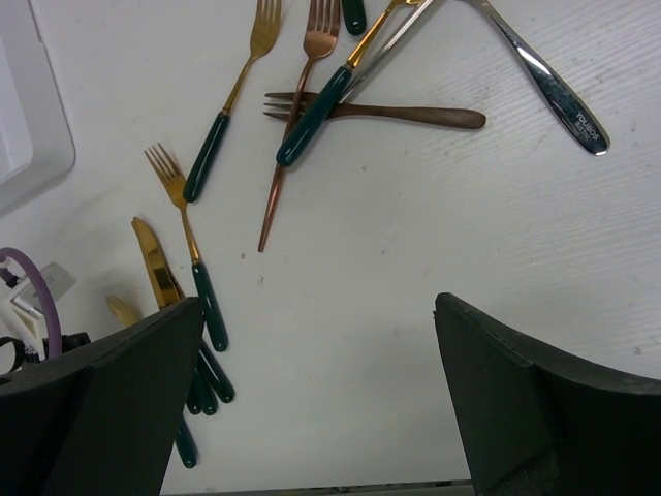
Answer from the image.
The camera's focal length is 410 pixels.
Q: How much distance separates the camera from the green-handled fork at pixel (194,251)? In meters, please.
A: 0.364 meters
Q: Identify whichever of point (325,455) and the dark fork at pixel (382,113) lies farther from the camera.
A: point (325,455)
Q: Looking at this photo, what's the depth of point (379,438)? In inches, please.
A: 12.4 inches
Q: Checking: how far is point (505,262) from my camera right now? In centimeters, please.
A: 26.7 centimeters
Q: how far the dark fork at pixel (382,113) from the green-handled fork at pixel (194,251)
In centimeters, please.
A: 20.2 centimeters
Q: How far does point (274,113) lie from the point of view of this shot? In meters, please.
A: 0.323 meters
